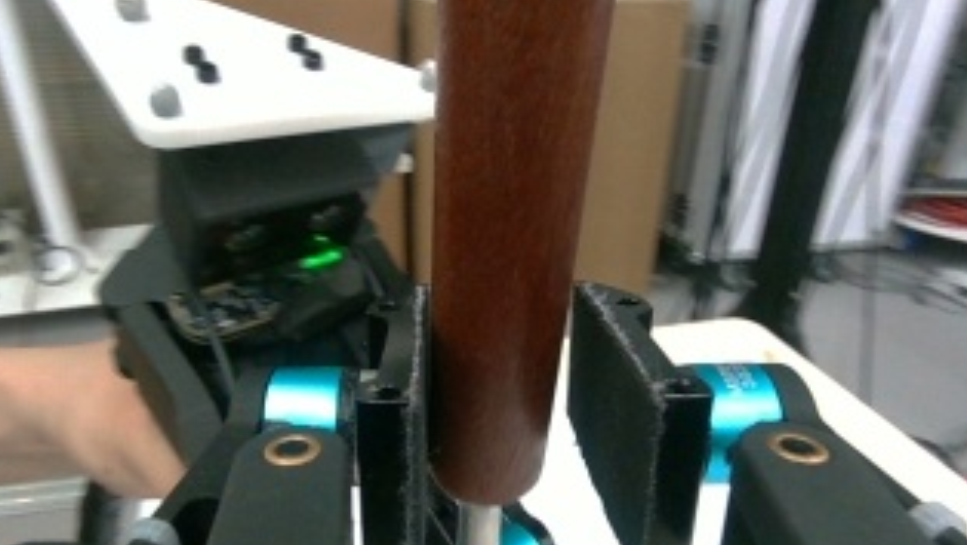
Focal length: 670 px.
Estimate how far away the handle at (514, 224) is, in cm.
8.5
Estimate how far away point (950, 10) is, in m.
1.930
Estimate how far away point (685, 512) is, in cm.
7.5
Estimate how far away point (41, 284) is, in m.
2.169
